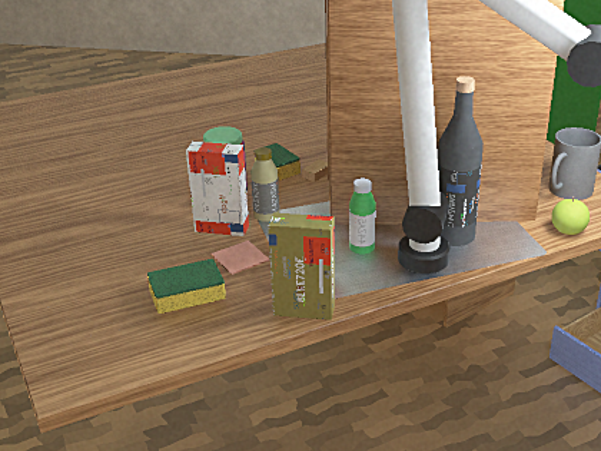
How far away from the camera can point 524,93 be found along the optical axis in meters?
1.503

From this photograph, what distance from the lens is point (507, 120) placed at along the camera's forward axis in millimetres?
1530

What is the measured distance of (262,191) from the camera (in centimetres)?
162.8

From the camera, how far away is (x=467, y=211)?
153.4cm

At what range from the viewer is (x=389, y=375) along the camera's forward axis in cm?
267.9

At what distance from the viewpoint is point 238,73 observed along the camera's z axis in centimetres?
229.1

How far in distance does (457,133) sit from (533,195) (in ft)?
0.773

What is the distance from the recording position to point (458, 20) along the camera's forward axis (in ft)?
4.715

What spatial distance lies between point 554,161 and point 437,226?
384mm

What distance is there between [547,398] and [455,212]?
1.249m

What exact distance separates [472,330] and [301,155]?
1.217 metres

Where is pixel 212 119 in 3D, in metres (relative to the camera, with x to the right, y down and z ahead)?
(-0.202, -0.244, 2.056)

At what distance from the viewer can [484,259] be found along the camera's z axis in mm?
1530

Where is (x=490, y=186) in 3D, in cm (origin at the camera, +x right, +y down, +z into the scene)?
(34.5, -7.0, 159.9)

